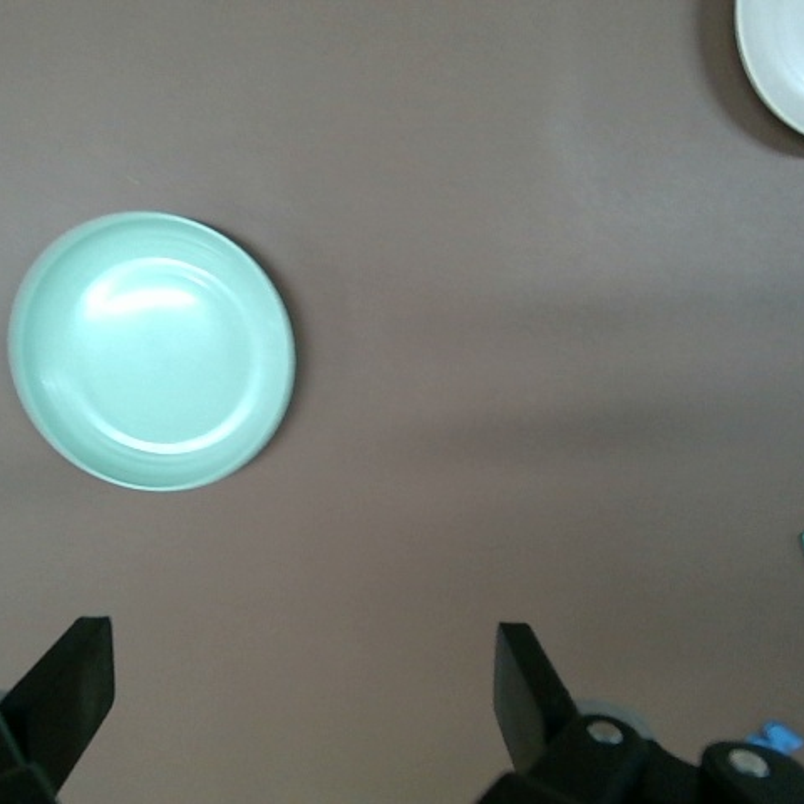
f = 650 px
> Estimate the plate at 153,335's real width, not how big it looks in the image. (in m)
0.203
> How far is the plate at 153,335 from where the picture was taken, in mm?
482
